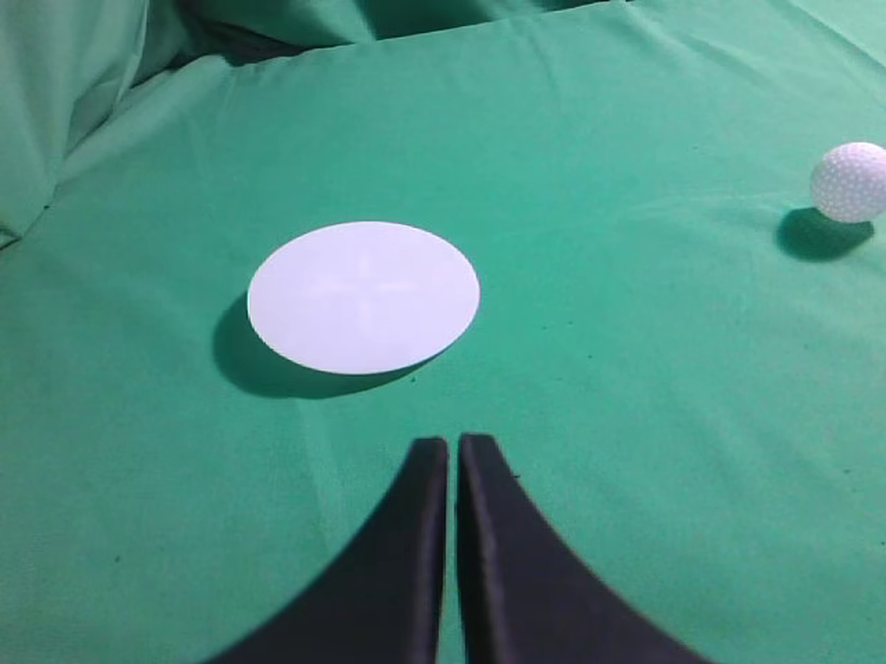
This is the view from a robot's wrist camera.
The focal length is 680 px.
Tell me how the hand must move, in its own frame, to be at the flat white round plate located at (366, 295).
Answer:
4.3 centimetres to the left, 4.6 centimetres down, 22.8 centimetres forward
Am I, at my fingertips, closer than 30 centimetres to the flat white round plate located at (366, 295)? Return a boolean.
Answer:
true
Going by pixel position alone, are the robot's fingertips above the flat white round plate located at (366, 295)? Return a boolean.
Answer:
false
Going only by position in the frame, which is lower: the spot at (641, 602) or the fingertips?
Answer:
the spot at (641, 602)
